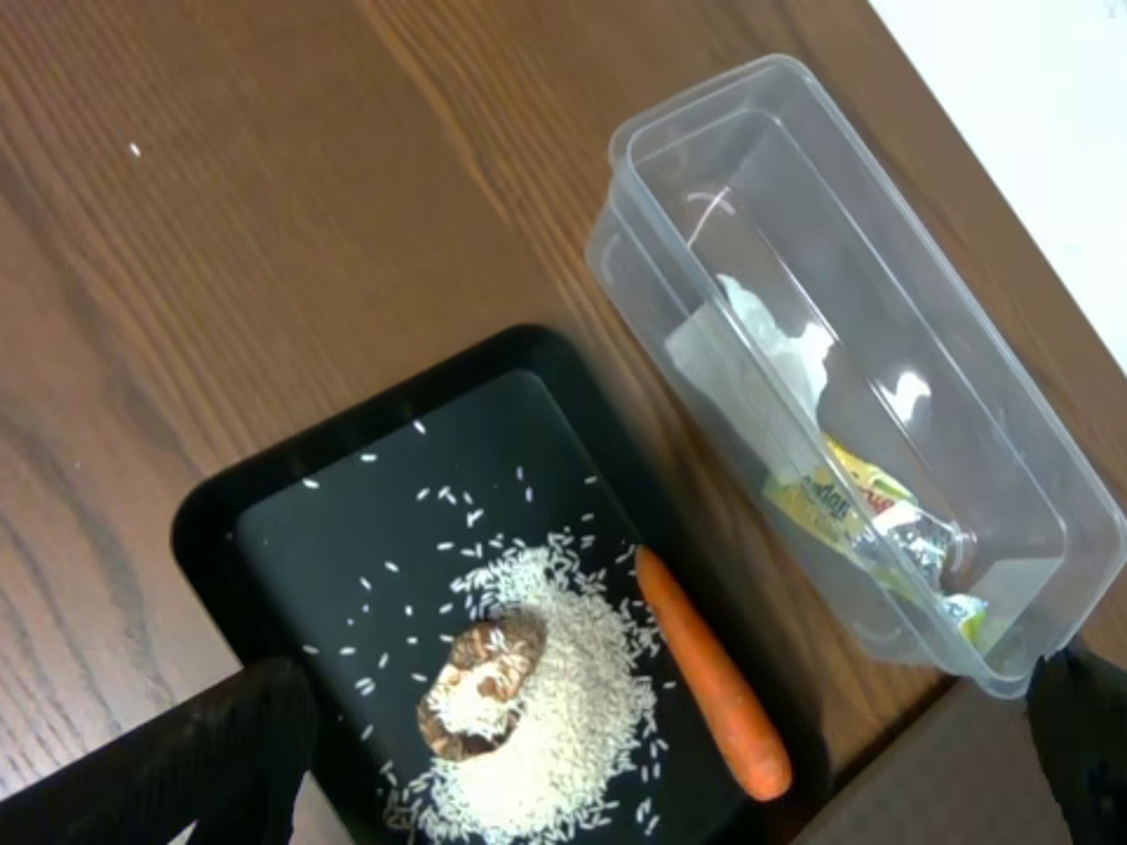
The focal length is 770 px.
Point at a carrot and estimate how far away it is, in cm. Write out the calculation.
Pixel: (745, 735)
Edge pixels: (656, 558), (776, 797)
Size in the image = √((776 − 656)² + (797 − 558)²) = 267 px
Actual size ≈ 12.8 cm
Depth = focal length × actual size / size in the image = 770 × 12.8 / 267 = 36.9 cm
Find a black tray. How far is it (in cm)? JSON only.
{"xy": [280, 541], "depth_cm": 34.0}
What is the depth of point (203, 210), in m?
0.363
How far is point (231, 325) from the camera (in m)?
0.354
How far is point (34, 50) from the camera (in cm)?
35.4
